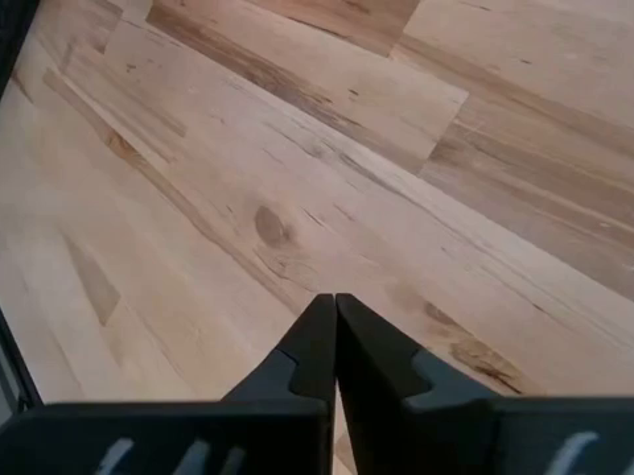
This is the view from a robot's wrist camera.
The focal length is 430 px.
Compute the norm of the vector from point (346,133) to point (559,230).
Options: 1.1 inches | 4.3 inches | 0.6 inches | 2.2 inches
4.3 inches
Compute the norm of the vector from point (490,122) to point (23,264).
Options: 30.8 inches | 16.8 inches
16.8 inches
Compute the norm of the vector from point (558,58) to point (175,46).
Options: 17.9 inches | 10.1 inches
10.1 inches
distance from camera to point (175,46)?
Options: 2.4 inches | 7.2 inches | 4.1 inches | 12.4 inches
12.4 inches
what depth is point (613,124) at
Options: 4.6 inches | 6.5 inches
6.5 inches
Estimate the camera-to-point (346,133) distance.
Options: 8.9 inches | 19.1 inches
8.9 inches
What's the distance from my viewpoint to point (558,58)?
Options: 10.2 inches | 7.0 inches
7.0 inches
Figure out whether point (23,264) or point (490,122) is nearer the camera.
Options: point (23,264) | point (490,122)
point (490,122)
